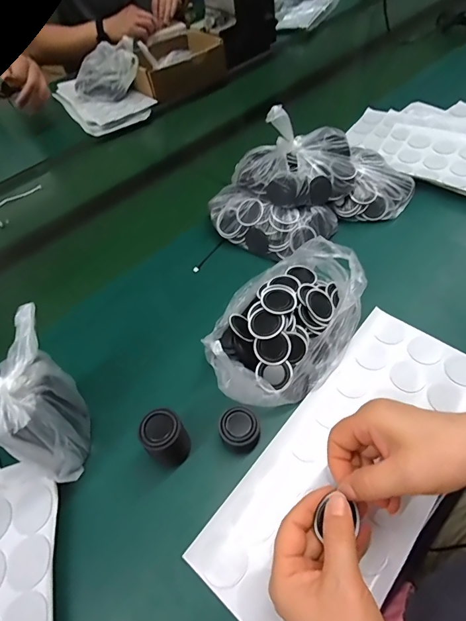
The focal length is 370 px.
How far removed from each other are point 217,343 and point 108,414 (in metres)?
0.161

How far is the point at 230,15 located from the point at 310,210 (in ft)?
2.214

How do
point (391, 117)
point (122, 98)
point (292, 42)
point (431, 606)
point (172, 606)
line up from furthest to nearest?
point (292, 42) → point (122, 98) → point (391, 117) → point (431, 606) → point (172, 606)

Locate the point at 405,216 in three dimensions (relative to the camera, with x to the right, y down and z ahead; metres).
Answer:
(0.250, -0.137, 0.533)

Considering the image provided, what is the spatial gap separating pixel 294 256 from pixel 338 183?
143 mm

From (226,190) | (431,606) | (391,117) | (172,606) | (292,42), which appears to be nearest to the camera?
(172,606)

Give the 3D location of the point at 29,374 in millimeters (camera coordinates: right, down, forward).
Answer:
(-166, 52, 300)

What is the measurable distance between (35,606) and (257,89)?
4.066 ft

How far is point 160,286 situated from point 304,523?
366 millimetres

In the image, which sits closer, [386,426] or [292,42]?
[386,426]

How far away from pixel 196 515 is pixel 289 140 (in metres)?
0.450

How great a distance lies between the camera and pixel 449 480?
0.241 metres

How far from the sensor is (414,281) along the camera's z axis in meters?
0.494

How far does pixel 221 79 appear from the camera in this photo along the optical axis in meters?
0.879

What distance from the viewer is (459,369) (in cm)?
39.0

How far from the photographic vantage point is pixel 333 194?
51.0 cm

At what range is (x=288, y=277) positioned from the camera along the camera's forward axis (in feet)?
1.475

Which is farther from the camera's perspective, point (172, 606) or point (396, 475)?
point (172, 606)

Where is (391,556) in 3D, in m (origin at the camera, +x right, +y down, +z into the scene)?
(0.129, 0.200, 0.300)

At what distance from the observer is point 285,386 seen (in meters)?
0.385

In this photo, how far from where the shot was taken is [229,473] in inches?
14.43

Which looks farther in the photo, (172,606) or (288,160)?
(288,160)

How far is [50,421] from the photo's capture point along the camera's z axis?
30.6 centimetres
